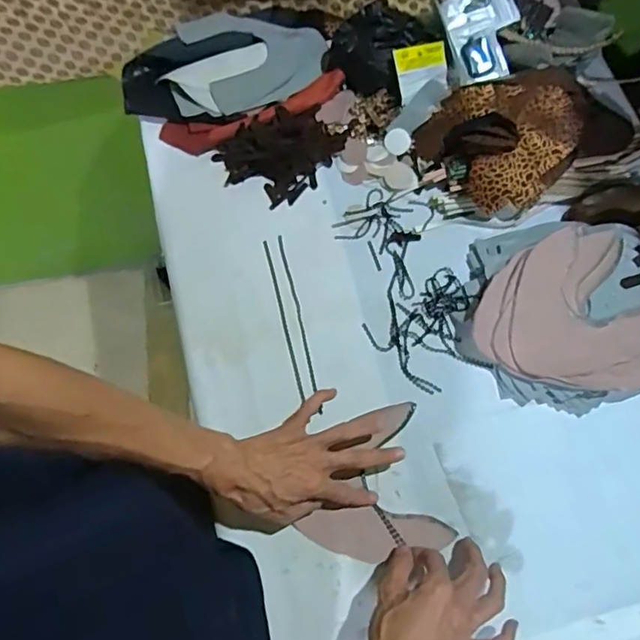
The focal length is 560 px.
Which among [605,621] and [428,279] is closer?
[605,621]

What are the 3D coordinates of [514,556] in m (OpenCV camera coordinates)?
(0.206, 0.249, 0.589)

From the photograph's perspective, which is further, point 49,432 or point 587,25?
point 587,25

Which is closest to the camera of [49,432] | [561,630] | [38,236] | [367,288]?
[49,432]

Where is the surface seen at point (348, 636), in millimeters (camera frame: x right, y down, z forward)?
(30, 318, 571)

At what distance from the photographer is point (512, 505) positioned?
606mm

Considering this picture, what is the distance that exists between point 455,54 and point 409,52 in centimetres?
8.3

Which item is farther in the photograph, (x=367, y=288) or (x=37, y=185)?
(x=37, y=185)

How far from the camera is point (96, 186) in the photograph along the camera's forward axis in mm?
1246

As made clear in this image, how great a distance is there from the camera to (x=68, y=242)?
1393 millimetres

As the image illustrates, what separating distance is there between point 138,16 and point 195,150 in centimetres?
27.0

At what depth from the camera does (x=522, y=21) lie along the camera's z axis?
0.774m

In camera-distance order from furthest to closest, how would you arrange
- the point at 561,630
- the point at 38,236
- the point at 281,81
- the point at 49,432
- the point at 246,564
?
the point at 38,236, the point at 281,81, the point at 561,630, the point at 246,564, the point at 49,432

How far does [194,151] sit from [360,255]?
277 mm

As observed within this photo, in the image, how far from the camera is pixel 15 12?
2.668 ft

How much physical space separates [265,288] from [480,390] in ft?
0.953

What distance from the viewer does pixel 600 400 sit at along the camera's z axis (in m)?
0.626

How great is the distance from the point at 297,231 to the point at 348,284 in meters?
0.101

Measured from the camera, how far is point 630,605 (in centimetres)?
56.9

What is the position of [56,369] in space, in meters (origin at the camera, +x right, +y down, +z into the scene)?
(-0.178, 0.034, 0.388)

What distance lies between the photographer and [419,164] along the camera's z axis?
0.747 m

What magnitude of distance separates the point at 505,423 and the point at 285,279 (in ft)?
1.049

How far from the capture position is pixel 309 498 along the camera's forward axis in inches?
22.16
